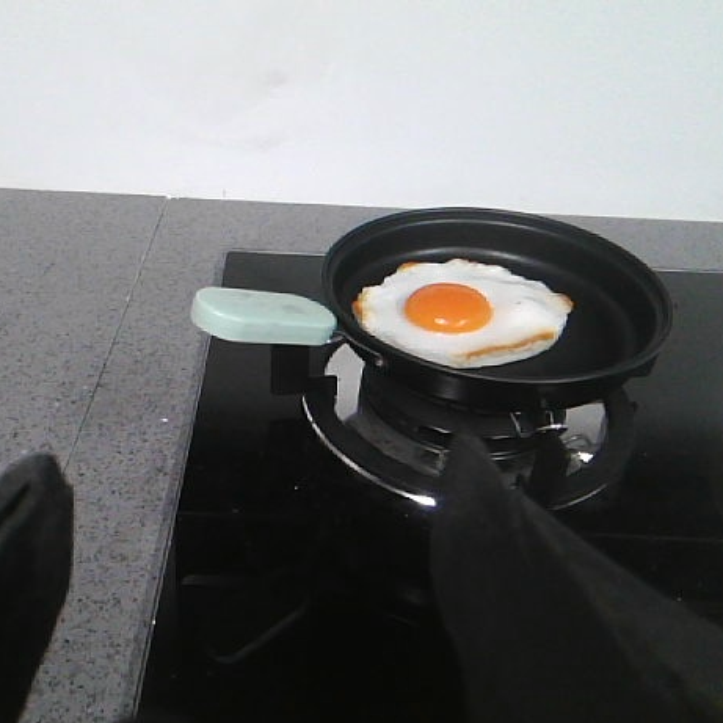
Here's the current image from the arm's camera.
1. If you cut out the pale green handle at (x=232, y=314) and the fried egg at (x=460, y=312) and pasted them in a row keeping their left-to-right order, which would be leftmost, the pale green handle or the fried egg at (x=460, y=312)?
the pale green handle
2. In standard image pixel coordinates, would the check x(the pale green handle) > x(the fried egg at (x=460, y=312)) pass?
no
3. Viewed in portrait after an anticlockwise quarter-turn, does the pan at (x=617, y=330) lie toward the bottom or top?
top
